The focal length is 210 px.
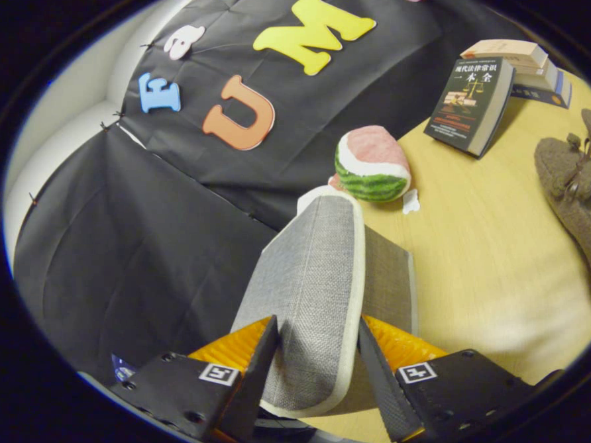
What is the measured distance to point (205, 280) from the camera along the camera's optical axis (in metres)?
0.838

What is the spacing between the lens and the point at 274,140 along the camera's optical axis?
774 mm

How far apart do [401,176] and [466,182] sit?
122mm

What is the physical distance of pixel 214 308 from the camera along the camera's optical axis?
0.812 m

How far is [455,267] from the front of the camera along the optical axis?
8.28 inches

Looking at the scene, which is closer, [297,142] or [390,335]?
[390,335]

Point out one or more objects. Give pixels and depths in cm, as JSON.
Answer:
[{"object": "small white scrap", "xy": [411, 201], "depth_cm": 37.1}, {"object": "toy watermelon slice", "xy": [372, 165], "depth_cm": 36.2}, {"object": "dark book", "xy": [470, 105], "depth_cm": 23.3}, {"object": "box", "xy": [389, 277], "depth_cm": 21.3}, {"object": "wooden table", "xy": [475, 244], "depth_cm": 20.0}]

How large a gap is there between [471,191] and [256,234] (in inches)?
35.20

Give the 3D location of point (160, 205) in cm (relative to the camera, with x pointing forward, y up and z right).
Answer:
(84.7, 8.3, -63.9)

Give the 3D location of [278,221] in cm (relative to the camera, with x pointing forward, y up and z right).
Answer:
(106.6, 0.0, -8.5)

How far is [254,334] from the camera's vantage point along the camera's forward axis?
110 millimetres

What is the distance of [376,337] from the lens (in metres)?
0.098

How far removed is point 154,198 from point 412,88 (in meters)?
1.154

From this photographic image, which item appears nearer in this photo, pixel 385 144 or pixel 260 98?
pixel 385 144

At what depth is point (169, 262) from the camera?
79.3cm

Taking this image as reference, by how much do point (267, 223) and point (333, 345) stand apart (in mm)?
1001

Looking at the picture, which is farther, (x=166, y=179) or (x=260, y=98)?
(x=166, y=179)

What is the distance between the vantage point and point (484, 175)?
0.237 m
